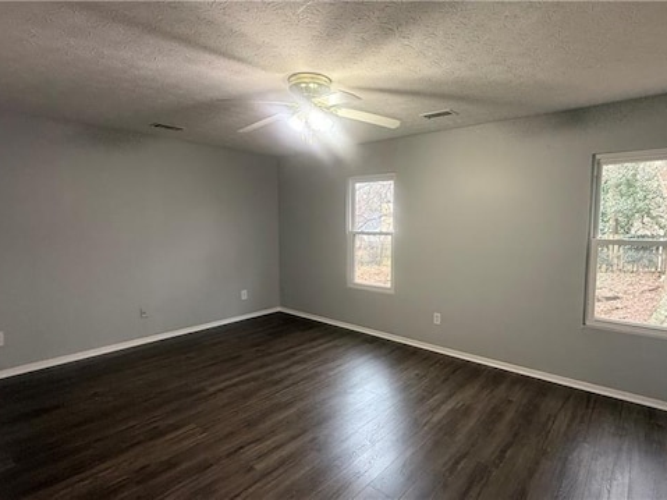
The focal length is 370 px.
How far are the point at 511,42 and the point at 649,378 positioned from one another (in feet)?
9.01

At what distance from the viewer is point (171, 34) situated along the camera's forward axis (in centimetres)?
203

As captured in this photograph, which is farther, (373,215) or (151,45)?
(373,215)

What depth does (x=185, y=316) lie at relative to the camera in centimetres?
491

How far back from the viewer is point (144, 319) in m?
4.55

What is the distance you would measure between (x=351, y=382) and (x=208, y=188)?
10.4 feet

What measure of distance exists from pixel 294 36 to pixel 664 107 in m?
2.77

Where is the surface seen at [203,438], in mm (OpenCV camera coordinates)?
(-849, 1254, 2560)

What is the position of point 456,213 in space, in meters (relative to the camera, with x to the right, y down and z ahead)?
(1.31, -0.38, 3.84)

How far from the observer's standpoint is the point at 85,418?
9.36ft

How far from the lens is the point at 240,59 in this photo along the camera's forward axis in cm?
230

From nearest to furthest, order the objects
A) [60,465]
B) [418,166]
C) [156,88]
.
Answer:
[60,465], [156,88], [418,166]

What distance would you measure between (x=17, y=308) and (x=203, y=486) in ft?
9.42

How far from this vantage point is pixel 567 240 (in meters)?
3.10

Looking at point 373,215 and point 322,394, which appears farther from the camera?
point 373,215

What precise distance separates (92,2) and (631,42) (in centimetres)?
270

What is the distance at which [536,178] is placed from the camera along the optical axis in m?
3.26

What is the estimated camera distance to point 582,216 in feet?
9.87

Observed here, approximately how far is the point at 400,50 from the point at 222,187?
361 cm

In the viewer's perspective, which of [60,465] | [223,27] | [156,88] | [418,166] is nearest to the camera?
[223,27]

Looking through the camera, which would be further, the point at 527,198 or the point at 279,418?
the point at 527,198

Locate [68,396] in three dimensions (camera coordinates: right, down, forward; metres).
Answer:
(-2.14, 1.19, 3.23)

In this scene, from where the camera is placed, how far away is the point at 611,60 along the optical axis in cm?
210
